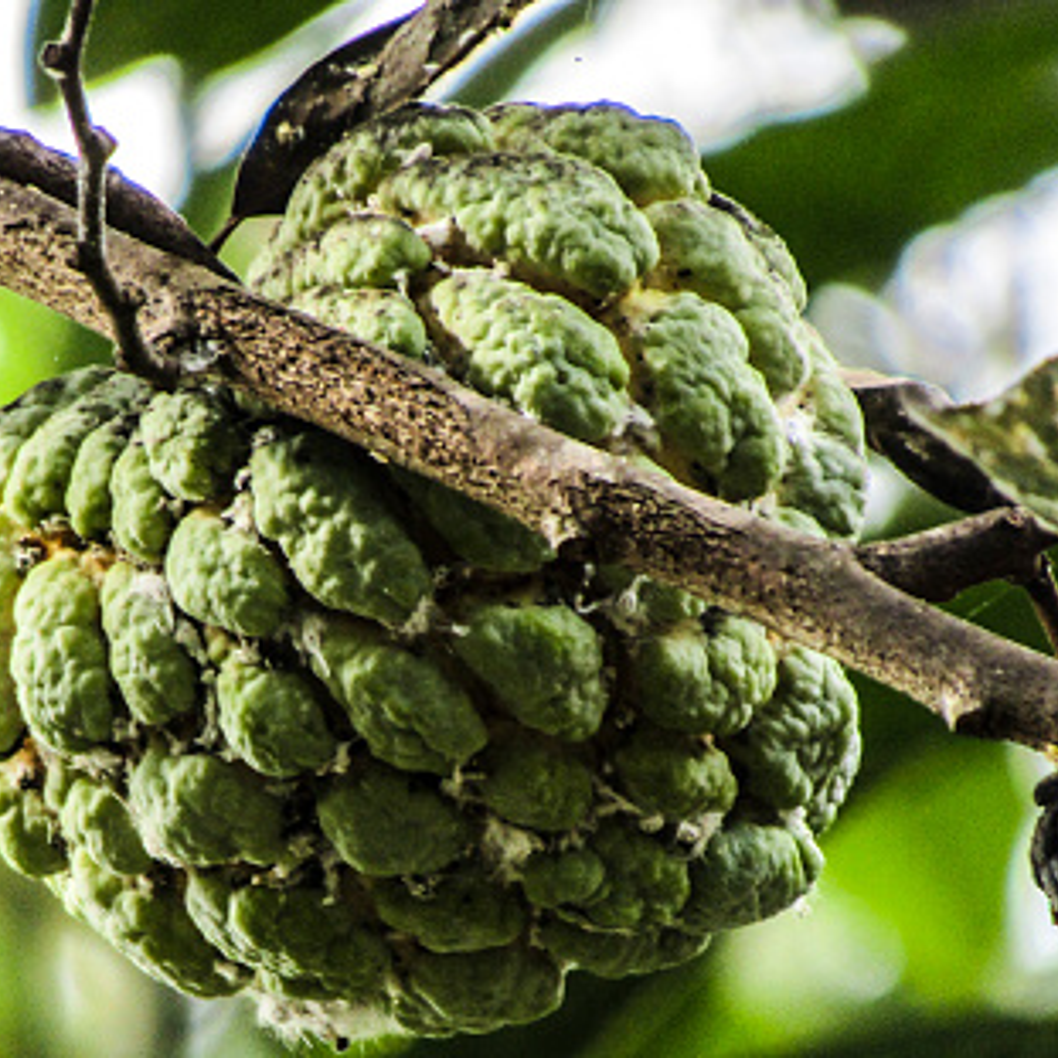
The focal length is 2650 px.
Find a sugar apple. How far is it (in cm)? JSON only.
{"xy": [409, 624], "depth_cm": 24.9}
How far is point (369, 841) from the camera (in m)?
0.251
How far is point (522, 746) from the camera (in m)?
0.253
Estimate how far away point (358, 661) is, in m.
0.247
